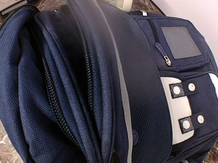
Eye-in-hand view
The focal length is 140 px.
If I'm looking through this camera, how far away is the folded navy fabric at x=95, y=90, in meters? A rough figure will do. 0.09 meters.
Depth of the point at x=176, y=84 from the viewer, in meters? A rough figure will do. Depth: 0.19 meters.
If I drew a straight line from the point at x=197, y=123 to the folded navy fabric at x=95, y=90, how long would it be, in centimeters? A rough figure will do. Approximately 19 centimeters.
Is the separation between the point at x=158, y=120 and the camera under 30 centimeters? Yep
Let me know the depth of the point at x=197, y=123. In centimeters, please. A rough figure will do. Approximately 19 centimeters.
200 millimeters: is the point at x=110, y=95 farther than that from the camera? Nope
